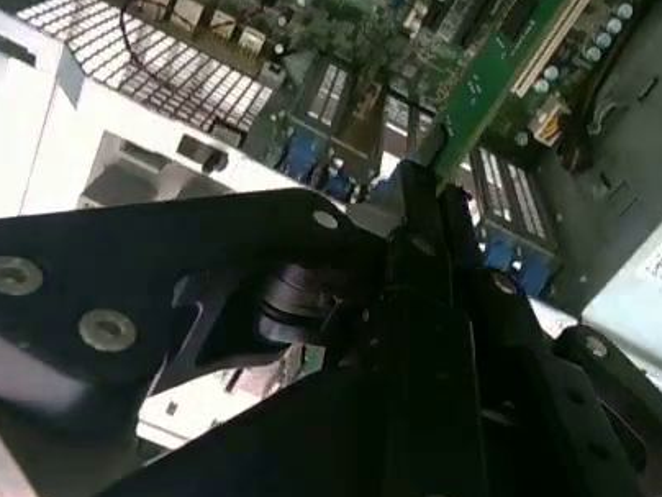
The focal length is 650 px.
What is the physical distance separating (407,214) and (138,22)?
26.0 centimetres

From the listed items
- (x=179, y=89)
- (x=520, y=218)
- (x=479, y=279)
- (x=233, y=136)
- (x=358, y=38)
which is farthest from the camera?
(x=358, y=38)

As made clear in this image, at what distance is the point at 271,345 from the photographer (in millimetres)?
113

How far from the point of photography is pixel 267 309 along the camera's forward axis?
11.3 cm

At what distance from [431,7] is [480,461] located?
32.5 centimetres

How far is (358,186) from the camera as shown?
0.298 meters

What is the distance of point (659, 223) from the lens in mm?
255

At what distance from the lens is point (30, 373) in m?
0.072

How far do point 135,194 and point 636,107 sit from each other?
31.3cm

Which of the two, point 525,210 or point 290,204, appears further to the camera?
point 525,210

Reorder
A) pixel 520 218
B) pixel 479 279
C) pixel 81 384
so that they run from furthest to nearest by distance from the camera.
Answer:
pixel 520 218, pixel 479 279, pixel 81 384

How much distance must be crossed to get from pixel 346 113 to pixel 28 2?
0.152 meters

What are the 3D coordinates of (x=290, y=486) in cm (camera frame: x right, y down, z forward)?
(-0.4, 2.5, 7.0)

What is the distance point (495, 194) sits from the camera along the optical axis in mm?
337

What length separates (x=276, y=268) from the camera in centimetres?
10.8

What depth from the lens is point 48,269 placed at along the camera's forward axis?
0.266ft

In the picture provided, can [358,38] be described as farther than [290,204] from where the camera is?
Yes

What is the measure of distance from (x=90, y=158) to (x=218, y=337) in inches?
15.09

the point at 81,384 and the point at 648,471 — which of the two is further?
the point at 648,471

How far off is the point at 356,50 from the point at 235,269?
30.3cm

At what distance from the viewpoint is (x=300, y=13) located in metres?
0.370

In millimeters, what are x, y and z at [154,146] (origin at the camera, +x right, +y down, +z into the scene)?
(-68, -40, 257)

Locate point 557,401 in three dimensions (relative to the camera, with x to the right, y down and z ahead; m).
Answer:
(0.032, 0.022, 0.090)
